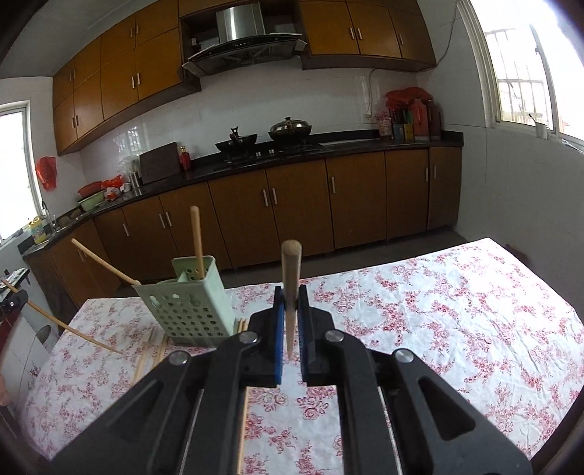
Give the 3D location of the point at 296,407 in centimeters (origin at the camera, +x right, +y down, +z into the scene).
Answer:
(0.6, 21.1, 22.4)

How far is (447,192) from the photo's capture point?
4.808 ft

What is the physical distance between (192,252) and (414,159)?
1706 millimetres

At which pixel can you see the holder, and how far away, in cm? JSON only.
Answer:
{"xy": [196, 310], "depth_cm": 29.1}

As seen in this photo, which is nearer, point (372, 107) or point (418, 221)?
point (418, 221)

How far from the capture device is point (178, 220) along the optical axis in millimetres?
1415

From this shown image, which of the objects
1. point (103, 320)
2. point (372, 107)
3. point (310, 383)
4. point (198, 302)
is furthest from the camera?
point (372, 107)

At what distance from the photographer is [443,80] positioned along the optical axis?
121.5cm

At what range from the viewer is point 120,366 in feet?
0.904

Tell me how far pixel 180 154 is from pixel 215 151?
1.060ft

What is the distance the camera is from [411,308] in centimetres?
33.8

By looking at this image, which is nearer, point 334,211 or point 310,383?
point 310,383

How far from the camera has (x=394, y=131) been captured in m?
1.635

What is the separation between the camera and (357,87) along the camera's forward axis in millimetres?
1603

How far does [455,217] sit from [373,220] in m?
0.825

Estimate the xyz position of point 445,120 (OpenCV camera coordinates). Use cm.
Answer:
(130.5, -98.8, 140.3)

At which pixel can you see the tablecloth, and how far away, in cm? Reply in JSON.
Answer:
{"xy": [457, 311], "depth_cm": 30.1}

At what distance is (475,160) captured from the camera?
1212 millimetres

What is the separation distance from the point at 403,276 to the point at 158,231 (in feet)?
5.136
